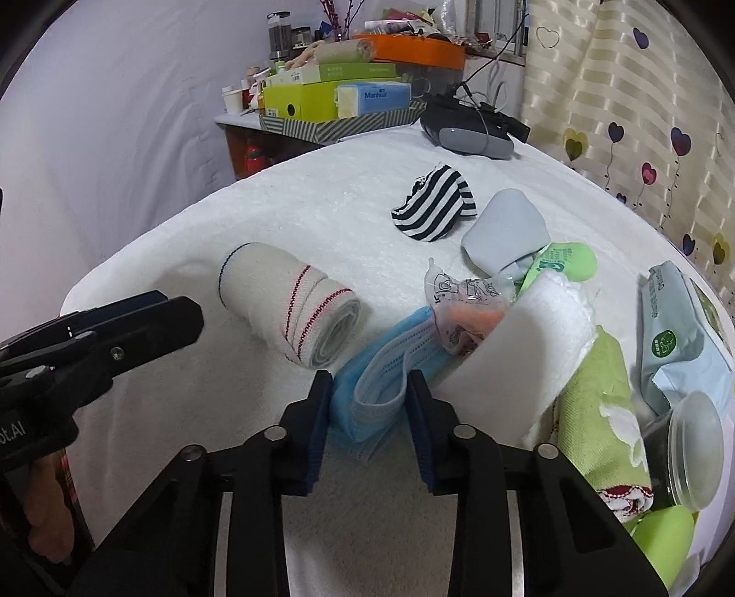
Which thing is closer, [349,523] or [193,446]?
[193,446]

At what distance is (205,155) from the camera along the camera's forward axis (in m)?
0.80

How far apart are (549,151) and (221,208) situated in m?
0.62

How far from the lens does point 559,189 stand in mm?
299

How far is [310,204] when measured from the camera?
0.25 metres

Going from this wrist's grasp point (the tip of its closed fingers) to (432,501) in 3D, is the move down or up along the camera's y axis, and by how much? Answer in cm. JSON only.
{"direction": "down", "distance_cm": 5.0}

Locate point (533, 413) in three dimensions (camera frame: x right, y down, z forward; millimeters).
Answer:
(67, 42, 93)

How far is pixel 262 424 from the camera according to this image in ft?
0.41

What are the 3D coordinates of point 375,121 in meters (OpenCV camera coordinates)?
(0.018, -0.334, 0.428)

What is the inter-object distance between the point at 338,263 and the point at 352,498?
146 millimetres

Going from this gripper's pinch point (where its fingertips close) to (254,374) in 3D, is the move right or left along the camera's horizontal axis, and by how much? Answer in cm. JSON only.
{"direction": "left", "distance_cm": 6.1}

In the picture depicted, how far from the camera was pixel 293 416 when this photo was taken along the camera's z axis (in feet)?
0.28

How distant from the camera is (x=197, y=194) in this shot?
34.54 inches

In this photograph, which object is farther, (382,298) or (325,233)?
(325,233)

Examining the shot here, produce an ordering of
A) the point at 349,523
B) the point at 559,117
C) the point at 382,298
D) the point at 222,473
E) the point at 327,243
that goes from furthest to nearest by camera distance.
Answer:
the point at 559,117
the point at 327,243
the point at 382,298
the point at 349,523
the point at 222,473

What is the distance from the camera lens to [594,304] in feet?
0.57

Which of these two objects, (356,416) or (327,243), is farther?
(327,243)

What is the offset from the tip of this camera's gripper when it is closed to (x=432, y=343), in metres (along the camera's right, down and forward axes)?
(0.030, -0.020, 0.000)

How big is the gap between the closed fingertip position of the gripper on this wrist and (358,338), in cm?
3.4

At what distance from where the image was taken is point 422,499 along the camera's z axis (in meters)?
0.10

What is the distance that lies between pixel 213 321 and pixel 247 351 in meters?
0.04

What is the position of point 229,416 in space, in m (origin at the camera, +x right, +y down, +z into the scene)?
(-0.070, 0.056, 0.126)

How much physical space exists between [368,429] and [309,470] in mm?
40

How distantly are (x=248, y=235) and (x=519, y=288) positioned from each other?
207 millimetres

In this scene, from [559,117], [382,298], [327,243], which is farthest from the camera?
[559,117]

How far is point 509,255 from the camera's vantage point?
0.16 metres

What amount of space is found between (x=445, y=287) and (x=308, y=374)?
0.275 feet
